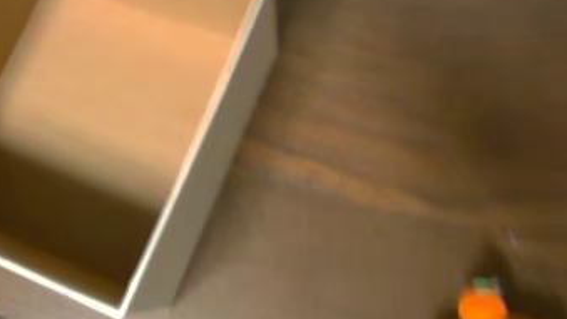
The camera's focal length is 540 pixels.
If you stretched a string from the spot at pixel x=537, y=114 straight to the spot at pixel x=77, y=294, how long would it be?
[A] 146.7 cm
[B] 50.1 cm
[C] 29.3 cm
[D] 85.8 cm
C
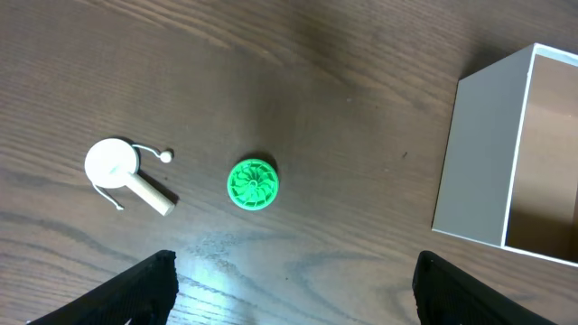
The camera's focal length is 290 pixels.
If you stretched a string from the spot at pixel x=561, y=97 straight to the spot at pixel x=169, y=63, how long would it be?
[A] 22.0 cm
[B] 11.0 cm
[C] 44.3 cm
C
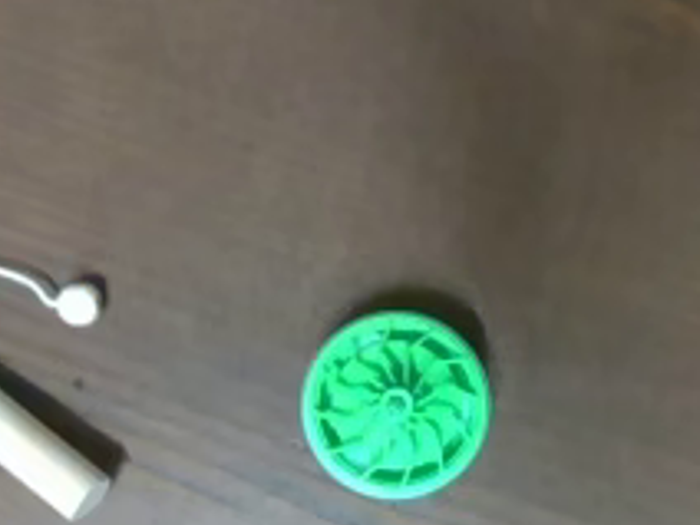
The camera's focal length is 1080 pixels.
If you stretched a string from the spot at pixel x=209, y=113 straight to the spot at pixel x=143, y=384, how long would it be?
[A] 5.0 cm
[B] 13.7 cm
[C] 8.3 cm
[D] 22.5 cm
C
